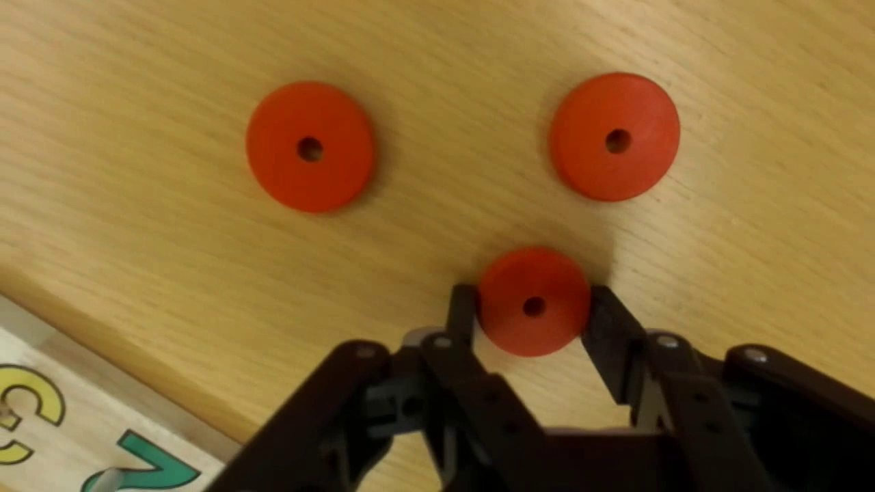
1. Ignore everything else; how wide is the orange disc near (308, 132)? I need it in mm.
36 millimeters
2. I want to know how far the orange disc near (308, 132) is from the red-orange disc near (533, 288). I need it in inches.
3.2 inches
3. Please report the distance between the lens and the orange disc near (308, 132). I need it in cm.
14.1 centimeters
